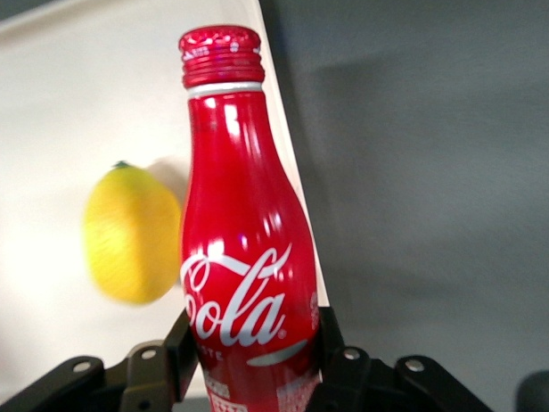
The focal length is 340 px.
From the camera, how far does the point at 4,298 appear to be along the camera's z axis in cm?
28.0

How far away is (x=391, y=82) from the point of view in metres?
0.190

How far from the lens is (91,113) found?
228mm

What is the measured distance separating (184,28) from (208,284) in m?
0.161

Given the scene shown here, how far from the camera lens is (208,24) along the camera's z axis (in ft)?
0.667

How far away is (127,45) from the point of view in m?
0.213

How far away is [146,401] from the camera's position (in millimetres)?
78

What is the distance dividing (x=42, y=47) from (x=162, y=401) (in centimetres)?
24.4

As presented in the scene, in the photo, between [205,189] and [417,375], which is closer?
[417,375]

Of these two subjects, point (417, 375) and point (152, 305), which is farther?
point (152, 305)

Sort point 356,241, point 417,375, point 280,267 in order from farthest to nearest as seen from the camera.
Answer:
point 356,241
point 280,267
point 417,375

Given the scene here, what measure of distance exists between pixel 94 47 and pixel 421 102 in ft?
0.667

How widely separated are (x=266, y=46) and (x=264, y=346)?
161 millimetres

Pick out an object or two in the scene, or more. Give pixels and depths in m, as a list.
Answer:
- bottle (241, 257): 0.114 m

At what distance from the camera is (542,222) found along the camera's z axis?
0.190 meters

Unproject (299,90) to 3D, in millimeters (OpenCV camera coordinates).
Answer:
(14, -68, 201)

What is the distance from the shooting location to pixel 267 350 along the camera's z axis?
12.1cm

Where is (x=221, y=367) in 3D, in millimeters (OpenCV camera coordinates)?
(-19, 59, 125)
